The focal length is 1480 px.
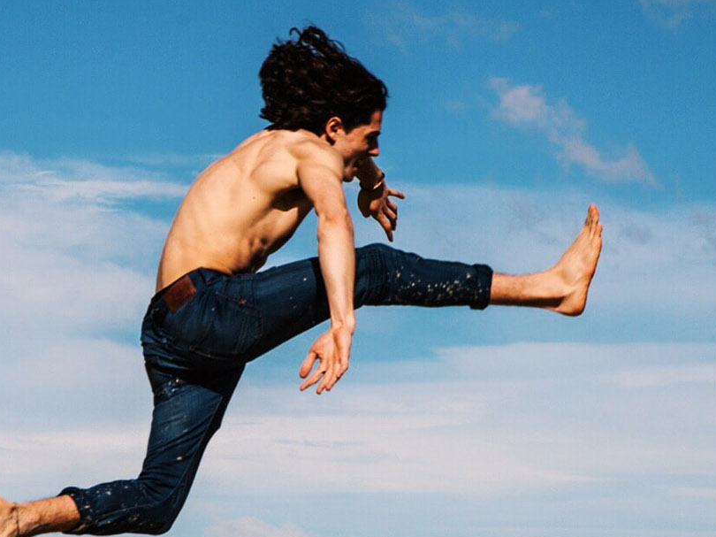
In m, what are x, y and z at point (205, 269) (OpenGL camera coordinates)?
(-0.79, -0.01, -7.87)

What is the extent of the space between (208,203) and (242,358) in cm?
85

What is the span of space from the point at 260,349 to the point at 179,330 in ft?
1.39

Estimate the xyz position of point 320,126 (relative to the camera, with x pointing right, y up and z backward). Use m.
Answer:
(-0.20, 0.78, -8.29)

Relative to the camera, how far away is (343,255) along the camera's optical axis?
7.35 metres

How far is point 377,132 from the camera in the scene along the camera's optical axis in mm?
8461

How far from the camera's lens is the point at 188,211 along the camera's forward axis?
8.05 m

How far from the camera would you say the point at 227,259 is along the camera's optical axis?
7.91m

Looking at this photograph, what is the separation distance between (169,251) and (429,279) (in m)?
1.40

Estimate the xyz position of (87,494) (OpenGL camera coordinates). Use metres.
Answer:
(-1.38, -1.16, -7.76)

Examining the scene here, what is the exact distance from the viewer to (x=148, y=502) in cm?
776

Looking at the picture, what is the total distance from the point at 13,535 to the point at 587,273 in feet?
11.0

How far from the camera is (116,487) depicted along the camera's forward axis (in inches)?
305

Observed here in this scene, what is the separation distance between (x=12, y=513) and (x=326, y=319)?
1831 millimetres

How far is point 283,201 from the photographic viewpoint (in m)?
7.92

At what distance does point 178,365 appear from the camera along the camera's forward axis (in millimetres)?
7946

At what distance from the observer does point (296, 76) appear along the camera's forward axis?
8366 mm

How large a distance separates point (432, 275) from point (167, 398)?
5.14 ft
